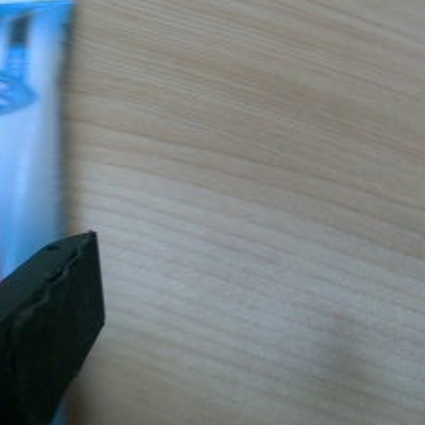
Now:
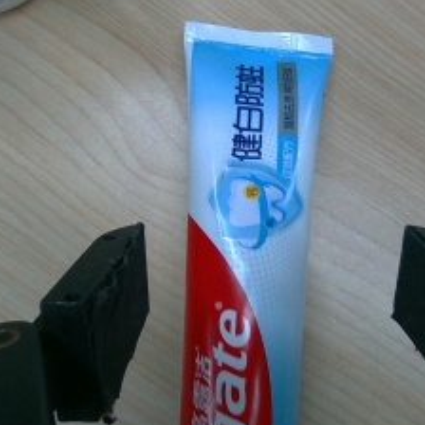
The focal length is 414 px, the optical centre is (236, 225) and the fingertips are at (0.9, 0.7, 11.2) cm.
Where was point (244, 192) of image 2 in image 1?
out of view
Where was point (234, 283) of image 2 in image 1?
out of view
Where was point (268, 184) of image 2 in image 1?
out of view
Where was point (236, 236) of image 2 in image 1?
out of view
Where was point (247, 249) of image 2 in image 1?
out of view
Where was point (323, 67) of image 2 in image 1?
[62, 8]
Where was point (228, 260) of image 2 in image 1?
out of view
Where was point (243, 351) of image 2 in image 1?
out of view
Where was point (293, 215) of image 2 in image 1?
[23, 102]
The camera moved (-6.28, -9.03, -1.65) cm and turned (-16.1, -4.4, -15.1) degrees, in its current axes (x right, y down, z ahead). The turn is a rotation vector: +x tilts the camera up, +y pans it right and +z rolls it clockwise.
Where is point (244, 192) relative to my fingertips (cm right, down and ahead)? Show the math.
Match in image 1: out of view, so can't triangulate
Depth by eye ≈ 13.7 cm
Right of the camera = (x - centre x) * depth / focal length = (244 - 236) * 13.7 / 414 = 0.3 cm
Down from the camera = (y - centre y) * depth / focal length = (192 - 225) * 13.7 / 414 = -1.1 cm
From the fingertips = (right, down, depth) - fingertips = (0.3, -1.1, 13.7) - (0.9, 0.7, 11.2) = (-0.6, -1.8, 2.5) cm
Between the fingers? no
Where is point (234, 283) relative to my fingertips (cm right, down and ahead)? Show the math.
Match in image 1: out of view, so can't triangulate
Depth by eye ≈ 12.9 cm
Right of the camera = (x - centre x) * depth / focal length = (234 - 236) * 12.9 / 414 = -0.1 cm
Down from the camera = (y - centre y) * depth / focal length = (283 - 225) * 12.9 / 414 = 1.8 cm
From the fingertips = (right, down, depth) - fingertips = (-0.1, 1.8, 12.9) - (0.9, 0.7, 11.2) = (-1.0, 1.1, 1.7) cm
Between the fingers? maybe
